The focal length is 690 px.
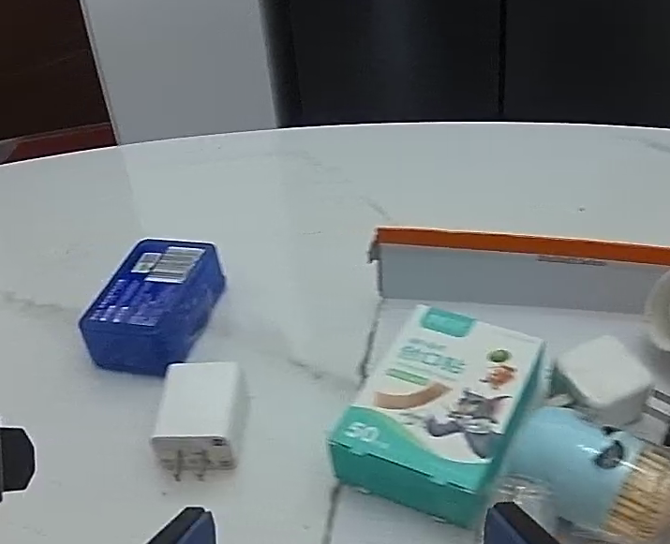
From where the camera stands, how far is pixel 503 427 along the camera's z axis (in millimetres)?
291

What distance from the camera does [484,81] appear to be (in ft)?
4.379

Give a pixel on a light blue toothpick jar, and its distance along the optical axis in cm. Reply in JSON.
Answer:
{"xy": [605, 474], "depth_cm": 25.1}

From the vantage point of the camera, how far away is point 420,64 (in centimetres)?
132.1

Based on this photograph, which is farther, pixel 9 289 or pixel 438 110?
pixel 438 110

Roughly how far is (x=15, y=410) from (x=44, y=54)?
2.188 m

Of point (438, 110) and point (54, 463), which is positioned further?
point (438, 110)

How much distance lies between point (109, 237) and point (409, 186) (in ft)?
0.744

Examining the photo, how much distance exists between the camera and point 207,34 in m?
1.287

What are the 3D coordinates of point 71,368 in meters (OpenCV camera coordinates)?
(-0.158, 0.055, 0.397)

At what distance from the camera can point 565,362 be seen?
322mm

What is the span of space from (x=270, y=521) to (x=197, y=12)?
3.799 ft

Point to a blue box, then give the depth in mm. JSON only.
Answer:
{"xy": [153, 305], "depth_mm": 382}

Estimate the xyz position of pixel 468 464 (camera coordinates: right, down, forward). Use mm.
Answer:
(55, 79, 278)

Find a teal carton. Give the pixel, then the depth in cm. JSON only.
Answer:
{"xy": [437, 413], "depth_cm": 30.1}

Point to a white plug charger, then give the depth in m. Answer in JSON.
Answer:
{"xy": [200, 419], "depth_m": 0.323}

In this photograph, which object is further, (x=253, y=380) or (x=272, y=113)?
(x=272, y=113)

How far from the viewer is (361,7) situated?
1.258 meters

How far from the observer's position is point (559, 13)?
48.49 inches

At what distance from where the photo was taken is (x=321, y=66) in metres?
1.337

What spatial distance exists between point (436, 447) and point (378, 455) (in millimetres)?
25
